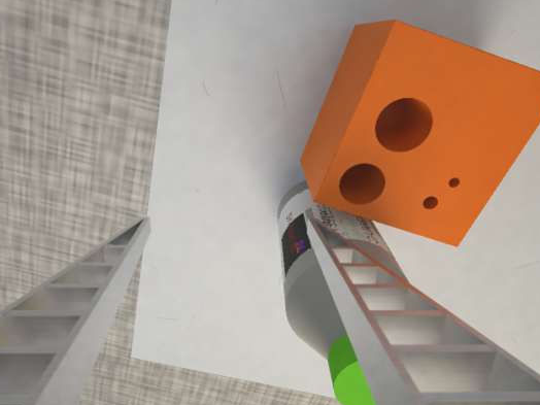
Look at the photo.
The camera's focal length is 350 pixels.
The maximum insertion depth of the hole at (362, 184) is 34 millimetres.
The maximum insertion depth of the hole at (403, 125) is 31 millimetres.
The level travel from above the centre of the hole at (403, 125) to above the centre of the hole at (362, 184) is 33 millimetres.
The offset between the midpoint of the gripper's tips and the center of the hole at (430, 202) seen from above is 97 millimetres.
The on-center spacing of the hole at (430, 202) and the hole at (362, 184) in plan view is 36 millimetres.
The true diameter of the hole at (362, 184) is 22 millimetres.
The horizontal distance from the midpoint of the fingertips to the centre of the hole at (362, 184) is 63 millimetres.
